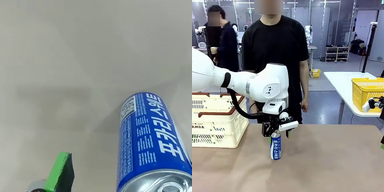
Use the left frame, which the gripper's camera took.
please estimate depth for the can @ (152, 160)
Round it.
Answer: 12 centimetres
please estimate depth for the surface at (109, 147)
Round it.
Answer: 25 centimetres
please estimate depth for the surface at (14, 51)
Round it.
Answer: 23 centimetres
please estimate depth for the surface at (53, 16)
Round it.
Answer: 21 centimetres
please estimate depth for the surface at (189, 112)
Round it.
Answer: 23 centimetres
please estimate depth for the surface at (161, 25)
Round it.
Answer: 20 centimetres
